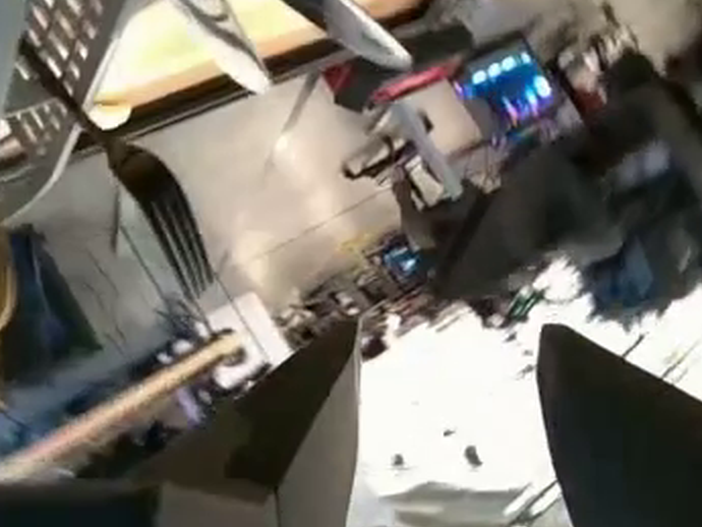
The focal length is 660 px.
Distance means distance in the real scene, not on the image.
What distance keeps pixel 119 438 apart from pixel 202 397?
1.210 feet

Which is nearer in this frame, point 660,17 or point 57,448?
point 57,448

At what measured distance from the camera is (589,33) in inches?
167.86

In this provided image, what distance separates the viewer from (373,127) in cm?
370.0

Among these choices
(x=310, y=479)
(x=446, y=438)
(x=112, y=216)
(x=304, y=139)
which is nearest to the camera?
(x=310, y=479)

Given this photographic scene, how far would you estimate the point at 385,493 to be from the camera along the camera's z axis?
4.344 metres

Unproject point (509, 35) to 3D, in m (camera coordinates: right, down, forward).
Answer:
(0.893, -1.279, 3.622)

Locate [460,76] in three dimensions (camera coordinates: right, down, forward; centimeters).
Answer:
(62.1, -105.3, 366.0)

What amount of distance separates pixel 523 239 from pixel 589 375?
231mm

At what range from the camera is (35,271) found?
2.405m

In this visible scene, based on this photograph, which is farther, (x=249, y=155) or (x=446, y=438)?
(x=446, y=438)

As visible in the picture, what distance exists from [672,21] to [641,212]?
227.24 inches

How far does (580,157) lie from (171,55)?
1.123 ft

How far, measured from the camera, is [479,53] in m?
3.633

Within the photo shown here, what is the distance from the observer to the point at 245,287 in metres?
4.436

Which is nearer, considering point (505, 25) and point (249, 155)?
point (249, 155)

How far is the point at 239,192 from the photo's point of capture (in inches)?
132.39

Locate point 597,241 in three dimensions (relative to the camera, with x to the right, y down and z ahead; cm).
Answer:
(11.7, -1.1, 30.8)

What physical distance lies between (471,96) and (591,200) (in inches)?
139.34

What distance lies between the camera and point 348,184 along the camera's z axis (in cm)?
433.7

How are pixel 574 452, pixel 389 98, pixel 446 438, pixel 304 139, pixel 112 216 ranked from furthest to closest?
pixel 446 438 > pixel 304 139 > pixel 112 216 > pixel 389 98 > pixel 574 452

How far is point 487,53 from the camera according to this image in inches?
143.19

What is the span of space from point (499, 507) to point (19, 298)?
292.5 cm
